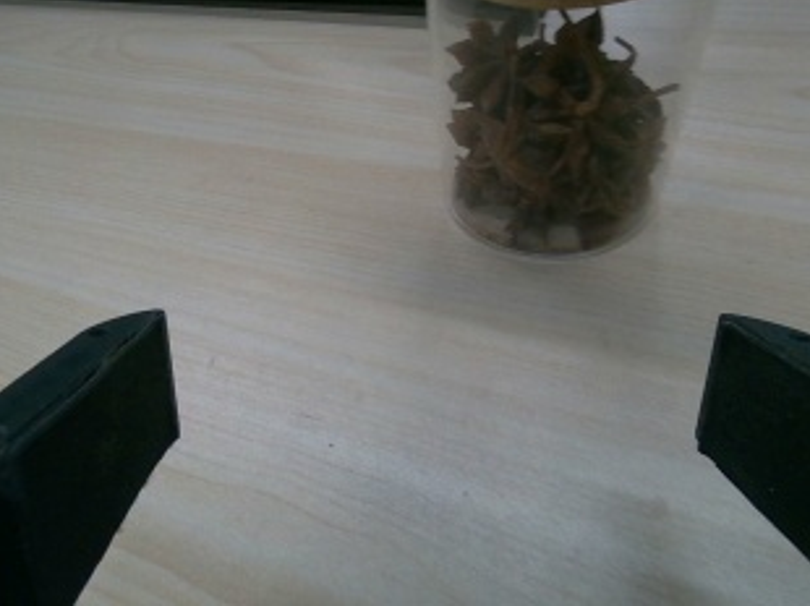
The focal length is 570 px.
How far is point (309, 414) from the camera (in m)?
0.141
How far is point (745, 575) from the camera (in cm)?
10.7
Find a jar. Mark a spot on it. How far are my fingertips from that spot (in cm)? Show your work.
Where the fingertips would meet: pixel (425, 325), depth ≈ 11.2 cm
Jar: pixel (568, 53), depth ≈ 11.5 cm
Ahead = object depth - fingertip depth = 11.5 - 11.2 = 0.3 cm
Right of the fingertips ≈ 2.9 cm
Down from the fingertips ≈ -5.5 cm
Distance = √(ahead² + right² + down²) = √(0.3² + 2.9² + (-5.5)²) = 6.2 cm
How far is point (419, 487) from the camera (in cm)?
12.6
